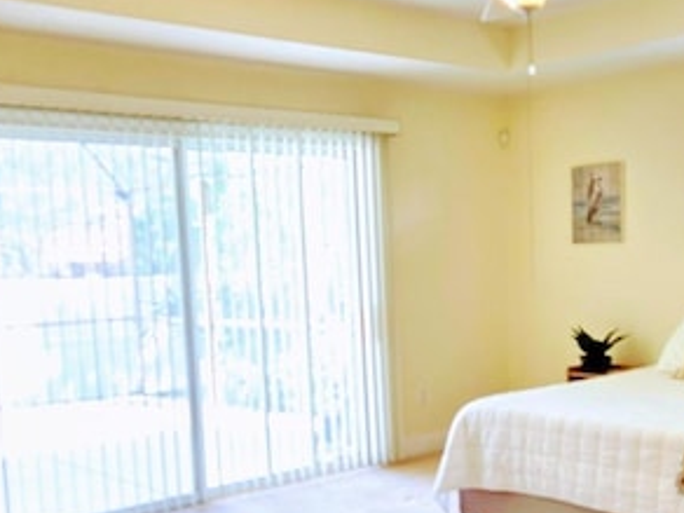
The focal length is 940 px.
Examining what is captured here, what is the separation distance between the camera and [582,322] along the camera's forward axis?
613cm

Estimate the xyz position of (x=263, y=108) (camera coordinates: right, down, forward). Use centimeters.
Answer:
(-42, -81, 541)

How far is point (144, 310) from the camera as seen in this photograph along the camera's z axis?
4.98 meters

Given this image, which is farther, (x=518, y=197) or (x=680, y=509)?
(x=518, y=197)

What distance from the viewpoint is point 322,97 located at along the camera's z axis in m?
5.69

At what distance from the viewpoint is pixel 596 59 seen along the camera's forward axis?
210 inches

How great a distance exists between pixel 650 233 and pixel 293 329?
2253mm

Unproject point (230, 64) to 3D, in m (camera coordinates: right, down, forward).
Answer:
(-0.59, -1.03, 5.33)

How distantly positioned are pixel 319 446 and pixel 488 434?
66.8 inches

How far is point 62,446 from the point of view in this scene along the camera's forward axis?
471 centimetres

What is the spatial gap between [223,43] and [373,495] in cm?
248

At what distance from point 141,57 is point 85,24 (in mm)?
597

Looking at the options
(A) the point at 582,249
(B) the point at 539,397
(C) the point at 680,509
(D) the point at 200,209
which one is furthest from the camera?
(A) the point at 582,249

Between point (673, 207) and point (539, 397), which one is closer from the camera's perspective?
point (539, 397)

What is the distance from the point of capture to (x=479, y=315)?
6.46 metres

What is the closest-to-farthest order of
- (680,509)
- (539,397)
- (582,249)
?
(680,509) → (539,397) → (582,249)

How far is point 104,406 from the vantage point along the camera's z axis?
4.82 m

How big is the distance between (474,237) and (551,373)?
43.0 inches

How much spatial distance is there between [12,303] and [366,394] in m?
2.15

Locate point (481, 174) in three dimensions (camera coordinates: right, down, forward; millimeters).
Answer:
(960, -556, 6449)

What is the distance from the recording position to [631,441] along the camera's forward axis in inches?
139

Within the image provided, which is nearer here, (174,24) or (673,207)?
(174,24)

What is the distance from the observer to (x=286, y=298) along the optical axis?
5.50 meters
